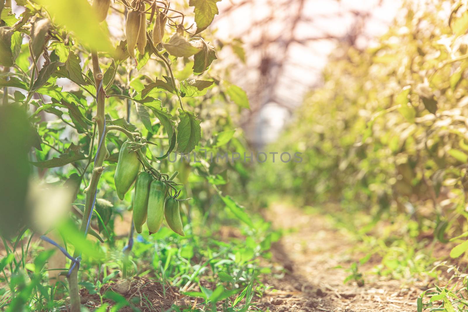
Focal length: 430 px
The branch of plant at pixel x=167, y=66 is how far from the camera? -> 66.9 centimeters
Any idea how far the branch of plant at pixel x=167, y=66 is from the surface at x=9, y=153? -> 26.5 centimeters
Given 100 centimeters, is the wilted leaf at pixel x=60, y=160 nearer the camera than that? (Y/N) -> Y
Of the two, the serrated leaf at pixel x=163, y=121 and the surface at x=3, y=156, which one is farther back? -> the serrated leaf at pixel x=163, y=121
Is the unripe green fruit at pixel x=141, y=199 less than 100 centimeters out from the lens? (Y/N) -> Y
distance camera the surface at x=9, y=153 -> 51.2 centimeters
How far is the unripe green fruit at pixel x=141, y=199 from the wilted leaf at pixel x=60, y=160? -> 16.8 centimeters
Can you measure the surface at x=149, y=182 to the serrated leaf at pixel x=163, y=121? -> 11.1 centimeters
